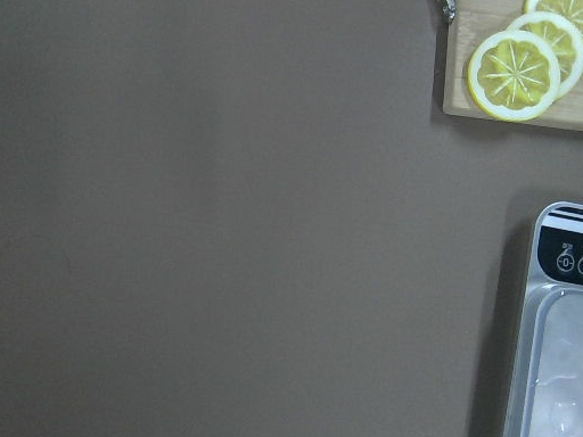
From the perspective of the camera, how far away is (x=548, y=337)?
312 millimetres

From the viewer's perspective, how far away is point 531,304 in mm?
322

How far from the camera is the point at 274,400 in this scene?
334 millimetres

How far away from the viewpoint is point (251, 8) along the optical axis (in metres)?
0.347

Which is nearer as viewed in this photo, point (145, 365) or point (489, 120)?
point (145, 365)

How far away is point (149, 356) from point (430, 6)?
0.961ft

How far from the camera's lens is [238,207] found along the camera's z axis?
33.9 cm

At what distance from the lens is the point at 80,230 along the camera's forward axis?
0.331 metres

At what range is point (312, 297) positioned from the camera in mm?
340

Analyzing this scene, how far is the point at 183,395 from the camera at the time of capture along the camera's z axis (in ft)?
1.084

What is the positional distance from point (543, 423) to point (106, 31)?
36.0cm

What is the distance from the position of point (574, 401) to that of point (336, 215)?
0.182m

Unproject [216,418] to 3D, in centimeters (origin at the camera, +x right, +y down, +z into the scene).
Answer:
(-4.7, 12.5, 33.1)

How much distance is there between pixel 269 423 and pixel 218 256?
11.1cm

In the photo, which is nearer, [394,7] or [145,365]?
[145,365]

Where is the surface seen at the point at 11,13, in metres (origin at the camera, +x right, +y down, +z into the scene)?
(-0.173, -0.128, 0.335)

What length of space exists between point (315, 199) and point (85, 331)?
0.165 meters

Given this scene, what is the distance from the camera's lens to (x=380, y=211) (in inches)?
13.62

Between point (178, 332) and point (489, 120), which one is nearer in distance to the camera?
point (178, 332)

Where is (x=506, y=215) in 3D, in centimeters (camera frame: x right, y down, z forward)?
(14.4, -0.2, 35.2)

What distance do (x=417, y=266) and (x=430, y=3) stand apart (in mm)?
177
